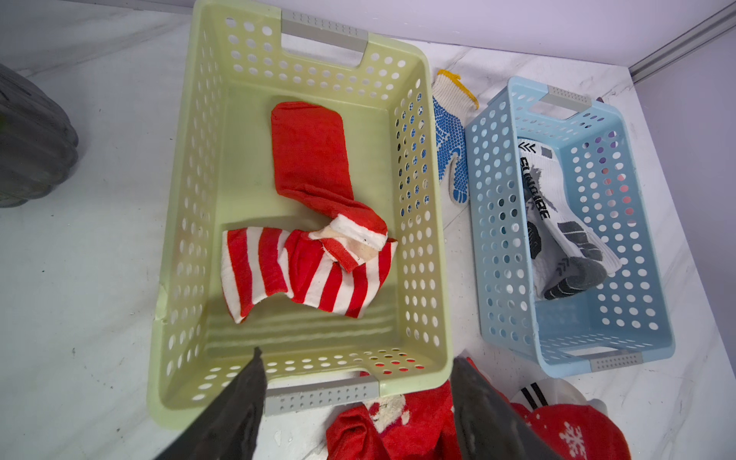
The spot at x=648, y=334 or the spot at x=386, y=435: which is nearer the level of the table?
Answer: The spot at x=386, y=435
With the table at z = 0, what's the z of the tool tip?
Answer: 0.179 metres
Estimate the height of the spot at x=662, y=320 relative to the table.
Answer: 0.079 metres
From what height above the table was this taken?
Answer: 0.278 metres
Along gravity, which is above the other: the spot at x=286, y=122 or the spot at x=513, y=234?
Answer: The spot at x=513, y=234
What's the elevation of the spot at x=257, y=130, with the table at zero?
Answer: 0.000 metres
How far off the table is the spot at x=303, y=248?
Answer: 0.029 metres
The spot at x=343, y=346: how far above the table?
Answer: 0.000 metres
